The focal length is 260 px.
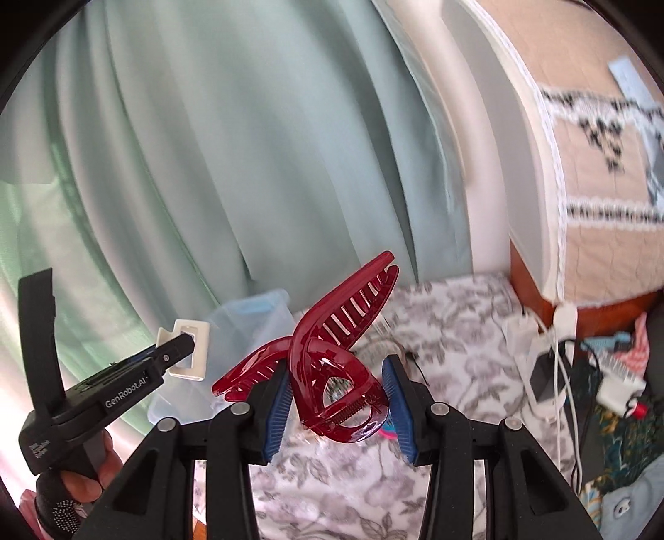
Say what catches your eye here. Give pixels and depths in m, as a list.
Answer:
- floral cloth (452,332): 0.423 m

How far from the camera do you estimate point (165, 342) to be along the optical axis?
0.558ft

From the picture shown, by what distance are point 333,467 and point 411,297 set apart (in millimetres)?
381

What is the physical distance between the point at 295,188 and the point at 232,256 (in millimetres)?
235

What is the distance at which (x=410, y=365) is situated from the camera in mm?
408

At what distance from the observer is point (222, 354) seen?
0.516 metres

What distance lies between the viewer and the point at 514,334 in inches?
11.08

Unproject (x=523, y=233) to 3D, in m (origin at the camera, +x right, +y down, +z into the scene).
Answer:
(0.298, -0.094, 0.319)

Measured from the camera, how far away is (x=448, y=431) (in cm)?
6.3

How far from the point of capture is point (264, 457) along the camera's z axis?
62mm

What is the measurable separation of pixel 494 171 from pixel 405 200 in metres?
0.186

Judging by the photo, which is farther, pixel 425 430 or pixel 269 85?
pixel 269 85

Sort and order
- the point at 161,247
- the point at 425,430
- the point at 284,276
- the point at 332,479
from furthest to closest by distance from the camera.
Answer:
the point at 284,276 → the point at 161,247 → the point at 332,479 → the point at 425,430

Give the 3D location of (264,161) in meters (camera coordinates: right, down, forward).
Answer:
(-0.130, -0.236, 0.406)

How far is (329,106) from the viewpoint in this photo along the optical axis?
32.3 centimetres

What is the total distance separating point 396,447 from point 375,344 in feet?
0.582

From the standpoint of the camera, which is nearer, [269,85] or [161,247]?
[269,85]

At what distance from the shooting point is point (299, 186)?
439 millimetres
